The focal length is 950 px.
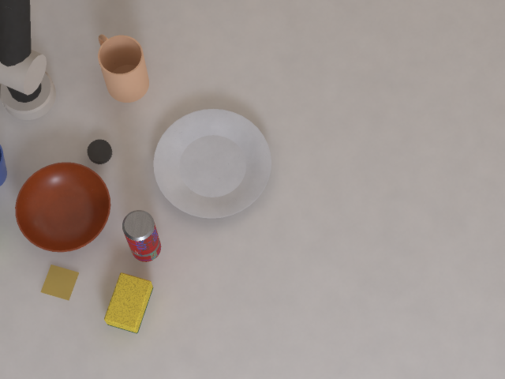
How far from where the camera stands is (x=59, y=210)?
1.696 meters

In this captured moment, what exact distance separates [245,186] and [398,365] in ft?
1.356

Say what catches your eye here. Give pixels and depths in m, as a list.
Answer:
- tile (60, 282): 1.651 m
- mug (123, 61): 1.781 m

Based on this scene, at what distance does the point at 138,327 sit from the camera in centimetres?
161.2

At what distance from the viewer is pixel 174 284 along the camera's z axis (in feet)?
5.425

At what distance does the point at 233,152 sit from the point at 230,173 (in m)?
0.040

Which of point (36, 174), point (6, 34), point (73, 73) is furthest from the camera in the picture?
point (73, 73)

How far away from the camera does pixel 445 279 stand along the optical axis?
65.30 inches

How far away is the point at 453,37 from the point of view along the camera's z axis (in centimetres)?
182.4

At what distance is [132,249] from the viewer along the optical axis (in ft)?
5.309

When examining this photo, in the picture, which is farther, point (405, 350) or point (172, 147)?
point (172, 147)

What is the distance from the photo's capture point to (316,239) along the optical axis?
1.683 metres

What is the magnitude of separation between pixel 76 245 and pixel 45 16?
47.6 cm

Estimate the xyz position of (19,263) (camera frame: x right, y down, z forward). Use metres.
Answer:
(-0.409, 0.130, 1.666)

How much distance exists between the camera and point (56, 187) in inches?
67.11

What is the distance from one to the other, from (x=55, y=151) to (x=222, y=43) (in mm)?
377

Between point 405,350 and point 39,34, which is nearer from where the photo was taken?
point 405,350

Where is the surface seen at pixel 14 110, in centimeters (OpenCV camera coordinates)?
(-43.4, -14.3, 173.1)
